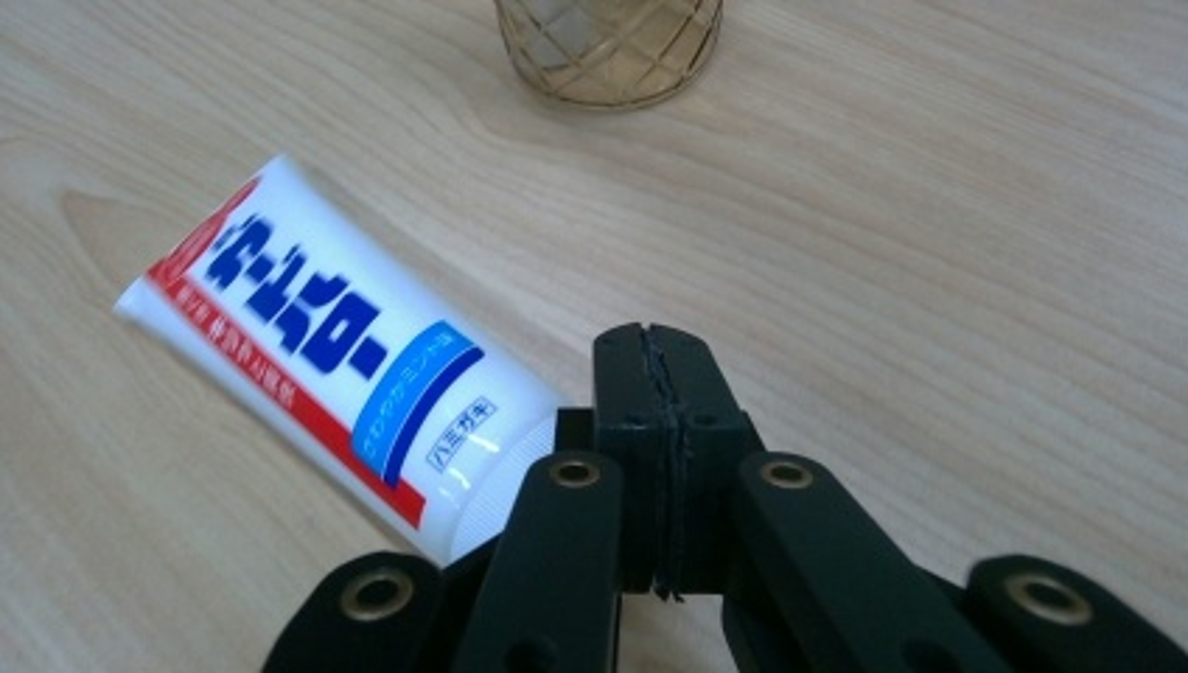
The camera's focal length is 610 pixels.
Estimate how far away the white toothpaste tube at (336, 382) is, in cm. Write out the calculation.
Physical span ≈ 4.6 cm
Opposite edges: (289, 438), (421, 285)
Apparent span = √((421 − 289)² + (438 − 285)²) = 202 px
Depth = focal length × physical span ÷ apparent span = 610 × 4.6 ÷ 202 = 13.9 cm
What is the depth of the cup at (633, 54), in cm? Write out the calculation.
Physical span ≈ 6.1 cm
Opposite edges: (511, 54), (707, 54)
Apparent span = 707 − 511 = 196 px
Depth = focal length × physical span ÷ apparent span = 610 × 6.1 ÷ 196 = 19.0 cm
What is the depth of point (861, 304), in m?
0.156
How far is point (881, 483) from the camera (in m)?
0.136
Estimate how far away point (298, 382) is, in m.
0.136
